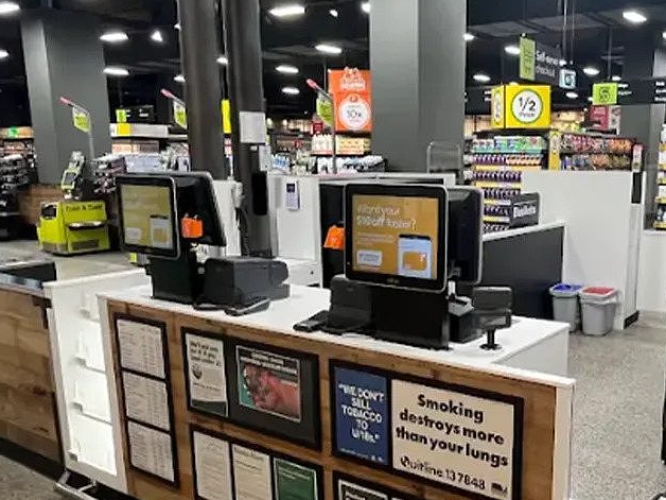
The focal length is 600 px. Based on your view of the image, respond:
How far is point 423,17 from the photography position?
678cm

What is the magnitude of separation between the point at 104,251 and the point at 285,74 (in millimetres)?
14070

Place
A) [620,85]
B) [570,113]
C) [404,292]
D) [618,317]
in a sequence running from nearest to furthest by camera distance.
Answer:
[404,292]
[618,317]
[620,85]
[570,113]

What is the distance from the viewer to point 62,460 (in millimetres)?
3303

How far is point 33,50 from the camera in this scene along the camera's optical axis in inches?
441

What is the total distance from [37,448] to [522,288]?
11.8 feet

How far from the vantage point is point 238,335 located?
2245mm

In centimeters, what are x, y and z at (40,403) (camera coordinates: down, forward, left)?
(76, 332, 140)

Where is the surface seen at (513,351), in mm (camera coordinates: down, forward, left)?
(296, 1681, -534)

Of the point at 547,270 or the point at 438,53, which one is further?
the point at 438,53

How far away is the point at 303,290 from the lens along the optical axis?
2.68 m

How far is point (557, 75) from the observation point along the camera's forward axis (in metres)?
10.7

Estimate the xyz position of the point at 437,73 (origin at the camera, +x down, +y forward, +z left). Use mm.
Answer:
(-2109, 7000, -1288)

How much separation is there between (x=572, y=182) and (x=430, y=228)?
14.9 ft

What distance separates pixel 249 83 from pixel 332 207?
118 centimetres

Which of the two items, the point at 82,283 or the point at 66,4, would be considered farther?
the point at 66,4

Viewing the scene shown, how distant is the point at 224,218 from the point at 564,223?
3.70 metres

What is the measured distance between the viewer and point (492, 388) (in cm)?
159

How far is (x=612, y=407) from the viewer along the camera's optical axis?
3666mm

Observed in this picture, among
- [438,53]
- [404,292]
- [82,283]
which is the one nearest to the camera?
[404,292]

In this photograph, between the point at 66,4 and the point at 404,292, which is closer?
the point at 404,292

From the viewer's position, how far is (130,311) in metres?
2.62

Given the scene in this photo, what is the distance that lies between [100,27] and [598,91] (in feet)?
30.5
